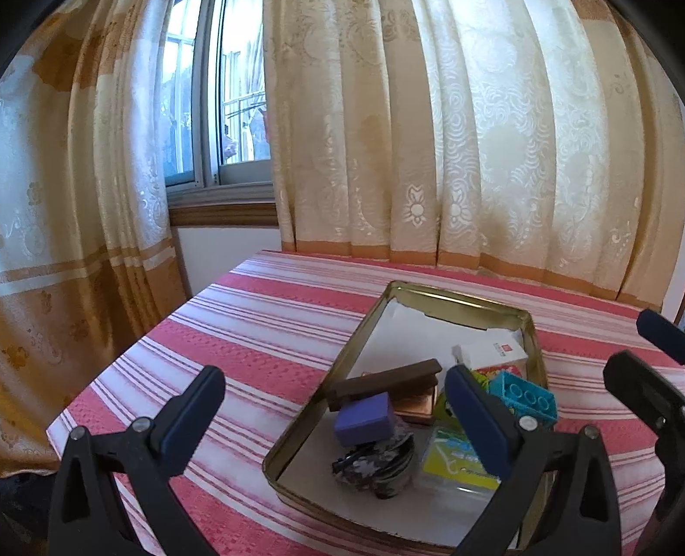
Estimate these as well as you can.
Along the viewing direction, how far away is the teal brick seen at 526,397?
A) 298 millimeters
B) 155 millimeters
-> B) 155 millimeters
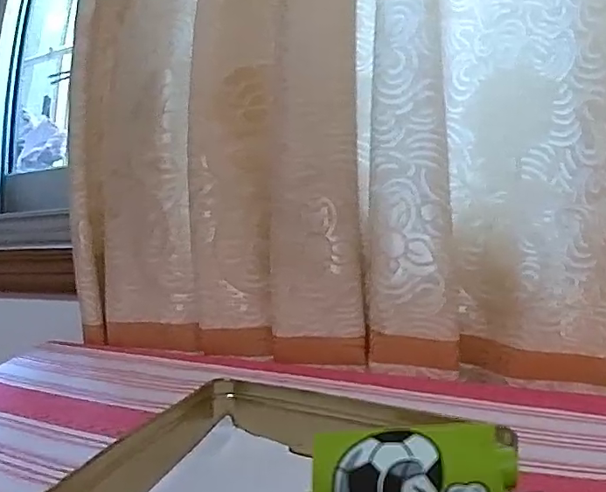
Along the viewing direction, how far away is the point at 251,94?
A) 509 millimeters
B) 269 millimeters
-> A) 509 millimeters
